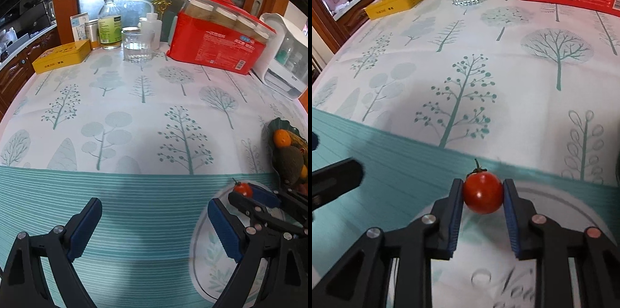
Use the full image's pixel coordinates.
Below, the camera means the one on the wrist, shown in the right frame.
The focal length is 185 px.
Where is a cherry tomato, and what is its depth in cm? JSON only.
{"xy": [483, 193], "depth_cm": 10.6}
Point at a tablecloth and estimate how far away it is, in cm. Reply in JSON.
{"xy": [470, 55], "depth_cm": 22.0}
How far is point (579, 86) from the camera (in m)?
0.173
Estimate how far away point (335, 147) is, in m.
0.196
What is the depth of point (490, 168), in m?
0.152
